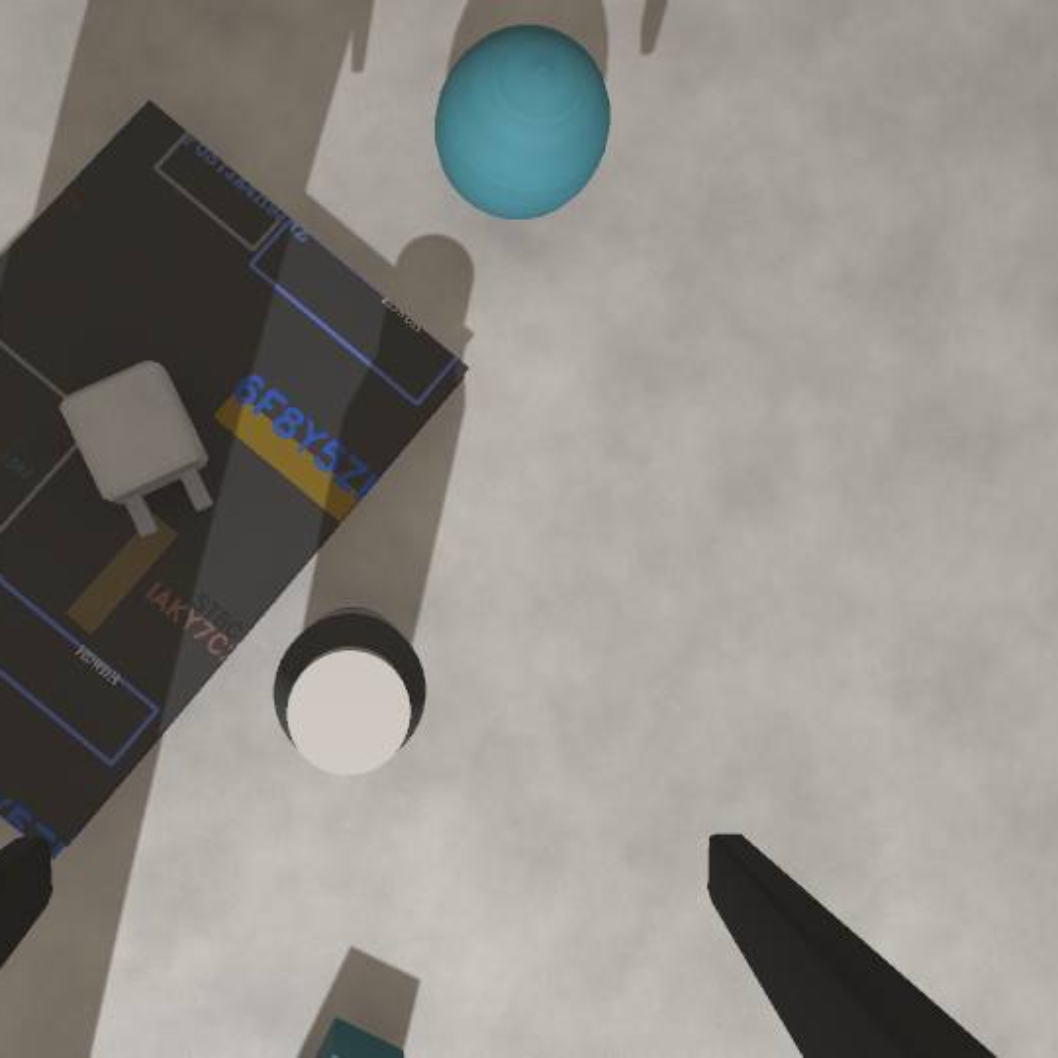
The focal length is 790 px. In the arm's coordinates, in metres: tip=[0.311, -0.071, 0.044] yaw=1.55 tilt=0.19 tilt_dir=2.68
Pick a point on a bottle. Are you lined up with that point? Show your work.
Bottle: pixel (349, 692)
Going straight down, the gripper lands at: (370, 758)
Gap right in the image: about -0.005 m
Gap up in the image: about 0.016 m
Image right, in the arm's axes = (cos(yaw), sin(yaw)) = (cos(1.55), sin(1.55)) = (0.021, 1.000)
Image up, in the arm's axes = (-sin(yaw), cos(yaw)) = (-1.000, 0.021)
Move = gap right * image right + gap up * image up = -0.005 * (0.021, 1.000) + 0.016 * (-1.000, 0.021) = (-0.016, -0.005) m
Goal = tip + move = (0.311, -0.071) + (-0.016, -0.005) = (0.295, -0.076) m
Distance to move = sqrt((-0.016)^2 + (-0.005)^2) = 0.017 m
Lined up (within 0.02 m)? 0.017 < 0.02, so yes
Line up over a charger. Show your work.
Charger: pixel (138, 439)
Going straight down, the gripper lands at: (370, 758)
Gap right in the image: about -0.081 m
Gap up in the image: about 0.094 m
Image right, in the arm's axes = (cos(yaw), sin(yaw)) = (cos(1.55), sin(1.55)) = (0.021, 1.000)
Image up, in the arm's axes = (-sin(yaw), cos(yaw)) = (-1.000, 0.021)
Move = gap right * image right + gap up * image up = -0.081 * (0.021, 1.000) + 0.094 * (-1.000, 0.021) = (-0.096, -0.079) m
Goal = tip + move = (0.311, -0.071) + (-0.096, -0.079) = (0.215, -0.150) m
Distance to move = sqrt((-0.096)^2 + (-0.079)^2) = 0.124 m
Lined up before the move (within 0.02 m)? 0.124 >= 0.02, so no
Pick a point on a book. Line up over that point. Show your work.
Book: pixel (4, 520)
Going straight down, the gripper lands at: (370, 758)
Gap right in the image: about -0.135 m
Gap up in the image: about 0.067 m
Image right, in the arm's axes = (cos(yaw), sin(yaw)) = (cos(1.55), sin(1.55)) = (0.021, 1.000)
Image up, in the arm's axes = (-sin(yaw), cos(yaw)) = (-1.000, 0.021)
Move = gap right * image right + gap up * image up = -0.135 * (0.021, 1.000) + 0.067 * (-1.000, 0.021) = (-0.070, -0.134) m
Goal = tip + move = (0.311, -0.071) + (-0.070, -0.134) = (0.241, -0.205) m
Distance to move = sqrt((-0.070)^2 + (-0.134)^2) = 0.151 m
Lined up before the move (within 0.02 m)? 0.151 >= 0.02, so no
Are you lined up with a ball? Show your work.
Ball: pixel (522, 122)
Going straight down, the gripper lands at: (370, 758)
Gap right in the image: about 0.054 m
Gap up in the image: about 0.202 m
Image right, in the arm's axes = (cos(yaw), sin(yaw)) = (cos(1.55), sin(1.55)) = (0.021, 1.000)
Image up, in the arm's axes = (-sin(yaw), cos(yaw)) = (-1.000, 0.021)
Move = gap right * image right + gap up * image up = 0.054 * (0.021, 1.000) + 0.202 * (-1.000, 0.021) = (-0.201, 0.058) m
Goal = tip + move = (0.311, -0.071) + (-0.201, 0.058) = (0.110, -0.013) m
Distance to move = sqrt((-0.201)^2 + 0.058^2) = 0.209 m
Lined up (within 0.02 m)? 0.209 >= 0.02, so no
